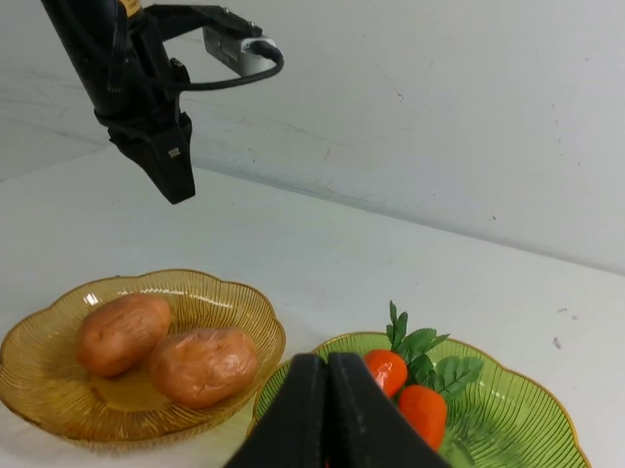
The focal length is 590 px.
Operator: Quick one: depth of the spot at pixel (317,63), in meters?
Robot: 0.675m.
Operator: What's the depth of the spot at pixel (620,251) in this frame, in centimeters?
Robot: 63.4cm.
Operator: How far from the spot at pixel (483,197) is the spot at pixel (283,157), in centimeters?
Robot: 24.8cm.
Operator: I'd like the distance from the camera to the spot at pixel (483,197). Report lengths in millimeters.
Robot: 667mm.
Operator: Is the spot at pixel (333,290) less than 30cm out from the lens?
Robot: No.
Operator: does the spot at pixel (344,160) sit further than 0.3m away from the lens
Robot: Yes.
